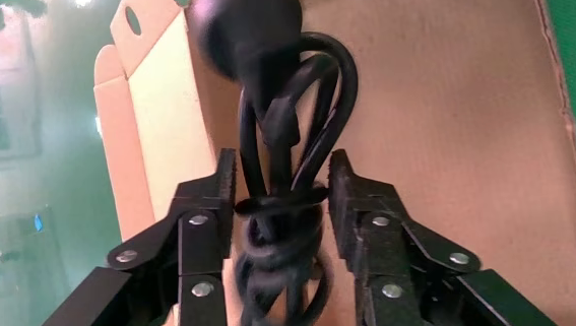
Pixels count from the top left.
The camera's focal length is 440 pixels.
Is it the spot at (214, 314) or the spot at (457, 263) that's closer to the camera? the spot at (214, 314)
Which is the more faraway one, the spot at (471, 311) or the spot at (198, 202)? the spot at (198, 202)
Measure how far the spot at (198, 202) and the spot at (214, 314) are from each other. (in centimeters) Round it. 5 cm
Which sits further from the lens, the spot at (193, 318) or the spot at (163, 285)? the spot at (163, 285)
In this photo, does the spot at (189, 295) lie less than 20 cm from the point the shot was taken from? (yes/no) yes
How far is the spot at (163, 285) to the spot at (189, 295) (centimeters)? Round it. 2 cm
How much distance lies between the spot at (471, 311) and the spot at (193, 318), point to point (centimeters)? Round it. 6 cm
